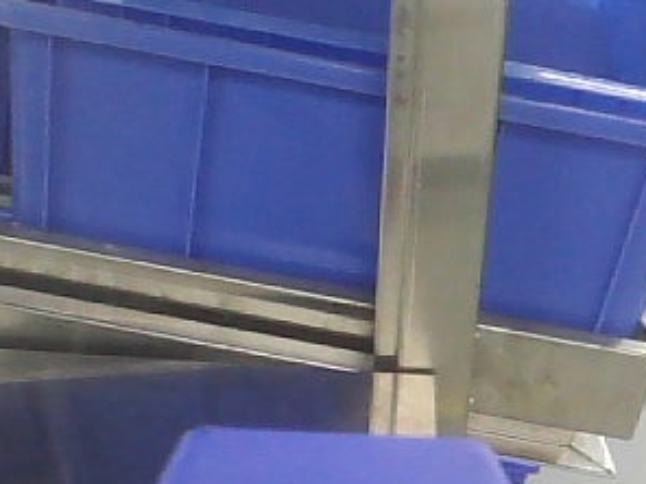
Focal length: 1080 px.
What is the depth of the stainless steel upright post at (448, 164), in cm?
64.6
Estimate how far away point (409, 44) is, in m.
0.612
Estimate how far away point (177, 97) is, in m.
0.704
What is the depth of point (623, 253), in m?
0.721
